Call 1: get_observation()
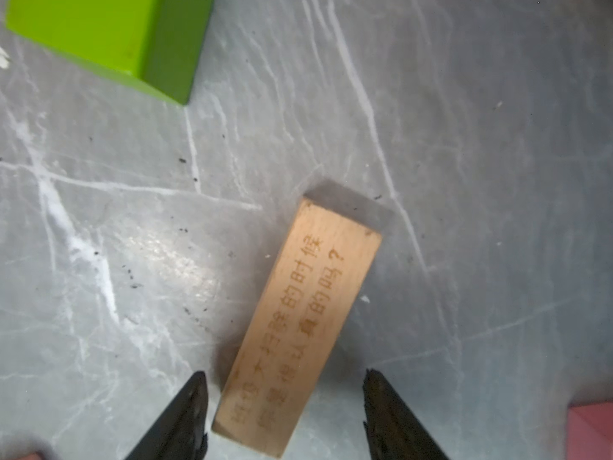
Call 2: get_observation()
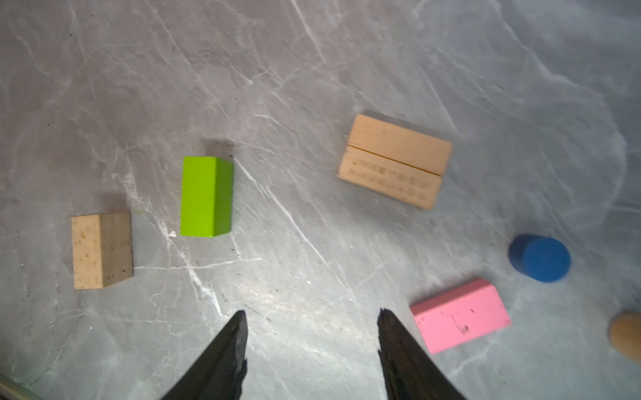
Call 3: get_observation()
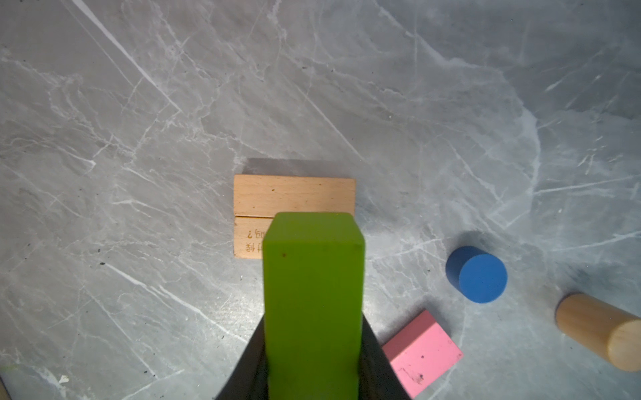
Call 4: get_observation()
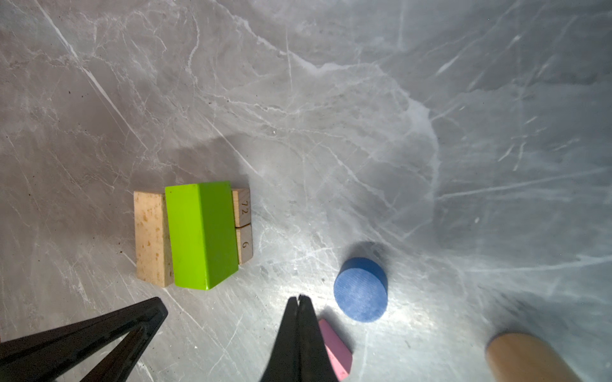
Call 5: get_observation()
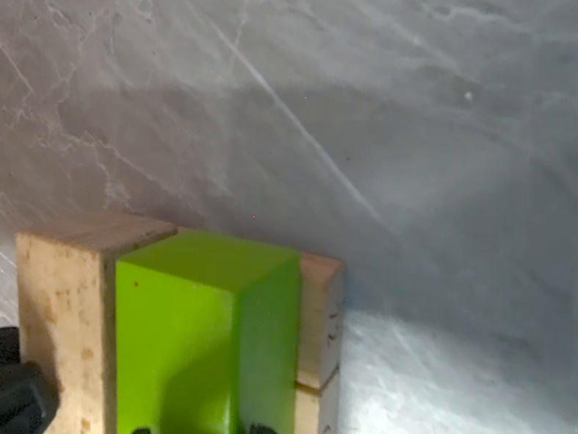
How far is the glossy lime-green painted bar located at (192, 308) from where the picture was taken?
0.091 m
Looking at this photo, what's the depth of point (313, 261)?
0.121 m
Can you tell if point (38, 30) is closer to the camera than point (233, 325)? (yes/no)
no
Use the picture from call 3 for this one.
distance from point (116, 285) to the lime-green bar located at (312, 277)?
0.173 m
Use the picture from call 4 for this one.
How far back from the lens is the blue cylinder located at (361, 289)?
0.121 m
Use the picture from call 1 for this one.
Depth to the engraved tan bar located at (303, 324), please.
0.085 m
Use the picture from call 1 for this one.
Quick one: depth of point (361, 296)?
0.100 m
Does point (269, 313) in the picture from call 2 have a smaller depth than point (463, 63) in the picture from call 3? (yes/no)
no
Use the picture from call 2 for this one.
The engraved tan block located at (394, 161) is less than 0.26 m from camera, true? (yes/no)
yes
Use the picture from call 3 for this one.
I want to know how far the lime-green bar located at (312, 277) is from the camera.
0.066 m
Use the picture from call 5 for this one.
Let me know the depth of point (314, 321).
0.115 m
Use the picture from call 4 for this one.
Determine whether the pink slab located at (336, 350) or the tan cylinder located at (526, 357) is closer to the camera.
the tan cylinder
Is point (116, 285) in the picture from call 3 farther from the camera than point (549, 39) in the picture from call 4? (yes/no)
yes
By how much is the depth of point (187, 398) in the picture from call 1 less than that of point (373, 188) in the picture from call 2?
0.097 m
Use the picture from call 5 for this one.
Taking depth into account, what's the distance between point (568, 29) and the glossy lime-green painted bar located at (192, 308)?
0.085 m
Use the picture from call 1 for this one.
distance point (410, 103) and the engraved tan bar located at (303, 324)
0.071 m
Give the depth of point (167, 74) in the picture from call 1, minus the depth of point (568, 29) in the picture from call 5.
-0.032 m
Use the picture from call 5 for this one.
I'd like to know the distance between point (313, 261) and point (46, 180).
0.104 m
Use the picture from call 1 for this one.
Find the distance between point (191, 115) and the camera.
0.086 m
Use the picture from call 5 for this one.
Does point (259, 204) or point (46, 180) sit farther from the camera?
point (46, 180)
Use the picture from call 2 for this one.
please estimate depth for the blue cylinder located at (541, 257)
0.156 m
